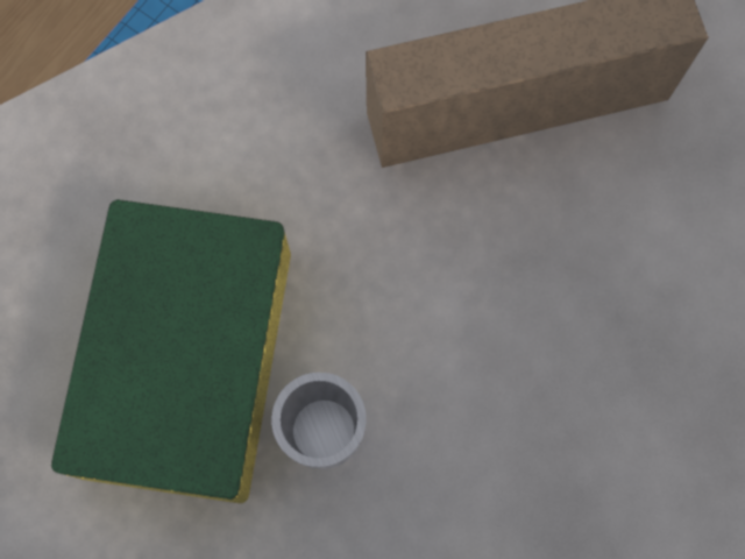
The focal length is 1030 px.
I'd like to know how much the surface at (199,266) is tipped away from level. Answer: around 0 deg
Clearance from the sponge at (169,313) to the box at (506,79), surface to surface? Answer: around 58mm
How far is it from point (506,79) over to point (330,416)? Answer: around 160mm
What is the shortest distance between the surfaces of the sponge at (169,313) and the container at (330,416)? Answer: around 8mm
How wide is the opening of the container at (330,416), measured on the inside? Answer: around 31mm
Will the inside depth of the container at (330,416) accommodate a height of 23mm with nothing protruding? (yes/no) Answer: yes
